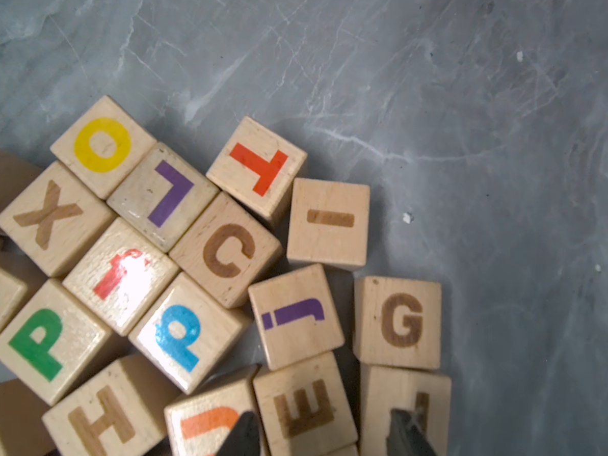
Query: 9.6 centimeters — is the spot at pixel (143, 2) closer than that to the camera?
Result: no
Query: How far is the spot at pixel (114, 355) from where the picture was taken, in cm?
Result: That's 13.2 centimeters.
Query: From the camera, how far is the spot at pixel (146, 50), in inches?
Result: Roughly 6.8 inches from the viewpoint.
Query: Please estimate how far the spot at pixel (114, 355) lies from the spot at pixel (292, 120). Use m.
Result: Roughly 0.122 meters in a straight line.
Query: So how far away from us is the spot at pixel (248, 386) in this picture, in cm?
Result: Its depth is about 12.0 centimeters.
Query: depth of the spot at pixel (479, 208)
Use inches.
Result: The depth is 6.4 inches.
